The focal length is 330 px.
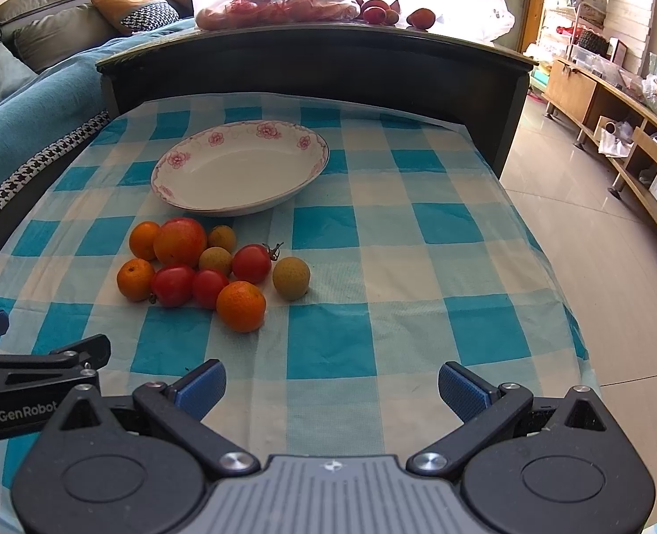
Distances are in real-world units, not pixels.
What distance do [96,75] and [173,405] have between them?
619 mm

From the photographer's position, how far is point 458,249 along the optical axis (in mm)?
268

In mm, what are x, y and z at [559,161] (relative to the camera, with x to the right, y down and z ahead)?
(956, -459, 1075)

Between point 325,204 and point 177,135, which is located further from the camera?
point 177,135

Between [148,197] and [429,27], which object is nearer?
[148,197]

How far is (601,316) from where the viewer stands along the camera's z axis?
1.907 feet

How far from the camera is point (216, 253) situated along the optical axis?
0.241m

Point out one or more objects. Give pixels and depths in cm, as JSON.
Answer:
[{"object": "empty flowered plate", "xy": [241, 174], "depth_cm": 33.7}, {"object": "checked tablecloth", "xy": [374, 254], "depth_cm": 26.6}]

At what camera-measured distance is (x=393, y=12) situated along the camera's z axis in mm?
359

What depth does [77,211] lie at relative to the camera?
303mm

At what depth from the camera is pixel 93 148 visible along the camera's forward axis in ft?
1.278

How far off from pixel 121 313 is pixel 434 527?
258 millimetres

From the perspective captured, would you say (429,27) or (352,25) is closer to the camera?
(352,25)

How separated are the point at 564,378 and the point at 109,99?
67.1 cm

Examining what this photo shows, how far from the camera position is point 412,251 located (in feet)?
0.877

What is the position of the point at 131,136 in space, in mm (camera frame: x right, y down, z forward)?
(-300, -205, 411)

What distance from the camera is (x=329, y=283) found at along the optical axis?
0.247 meters

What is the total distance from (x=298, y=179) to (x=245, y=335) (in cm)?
17.6
